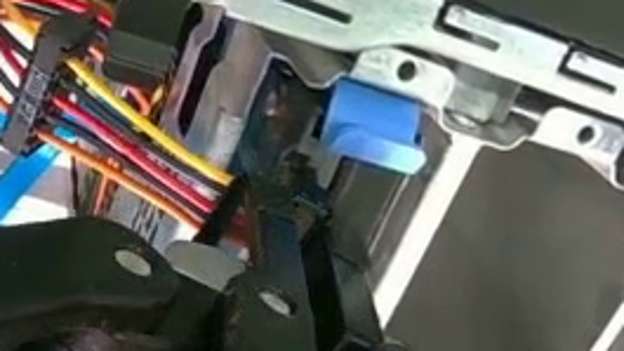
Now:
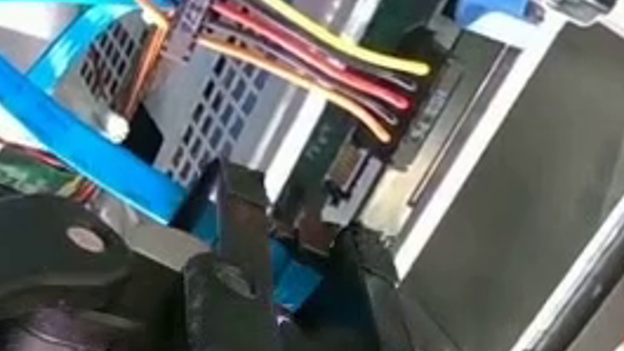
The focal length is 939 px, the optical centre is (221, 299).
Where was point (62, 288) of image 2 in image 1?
on the gripper
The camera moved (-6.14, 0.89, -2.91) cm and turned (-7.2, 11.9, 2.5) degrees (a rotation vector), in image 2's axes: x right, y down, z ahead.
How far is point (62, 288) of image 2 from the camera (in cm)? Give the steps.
In image 1: it moves with the camera, so can't triangulate
Depth: about 10.4 cm
